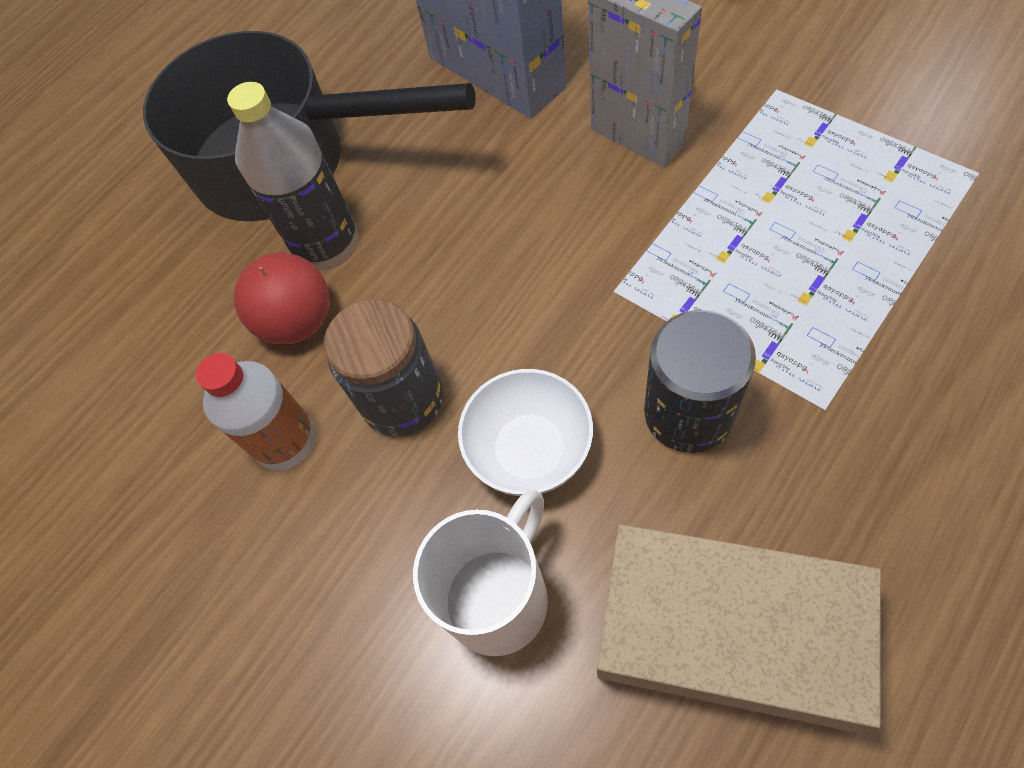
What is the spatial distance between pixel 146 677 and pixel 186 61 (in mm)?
590

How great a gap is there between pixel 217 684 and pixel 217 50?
61.6 cm

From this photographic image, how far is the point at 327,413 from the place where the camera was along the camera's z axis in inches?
26.78

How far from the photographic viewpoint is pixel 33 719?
0.590 metres

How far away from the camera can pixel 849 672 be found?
48.5cm

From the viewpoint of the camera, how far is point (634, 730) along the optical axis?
54.1cm

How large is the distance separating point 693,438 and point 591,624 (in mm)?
162

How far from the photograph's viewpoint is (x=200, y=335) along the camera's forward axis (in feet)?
2.405

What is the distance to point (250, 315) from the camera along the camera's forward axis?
661 millimetres

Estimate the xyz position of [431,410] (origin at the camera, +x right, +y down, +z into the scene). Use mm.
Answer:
(-68, 23, 648)

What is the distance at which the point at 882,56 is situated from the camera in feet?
2.604

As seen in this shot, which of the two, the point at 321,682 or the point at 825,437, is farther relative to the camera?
the point at 825,437

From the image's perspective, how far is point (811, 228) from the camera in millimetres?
710

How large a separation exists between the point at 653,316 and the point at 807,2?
1.439 ft

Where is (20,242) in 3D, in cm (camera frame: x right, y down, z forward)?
(-52.4, -15.1, 81.2)

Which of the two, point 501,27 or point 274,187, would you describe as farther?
point 501,27

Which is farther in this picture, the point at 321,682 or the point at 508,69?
the point at 508,69

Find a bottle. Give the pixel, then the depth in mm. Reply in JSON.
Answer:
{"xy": [255, 411], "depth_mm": 577}

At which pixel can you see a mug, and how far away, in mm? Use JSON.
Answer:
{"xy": [484, 577], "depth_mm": 596}
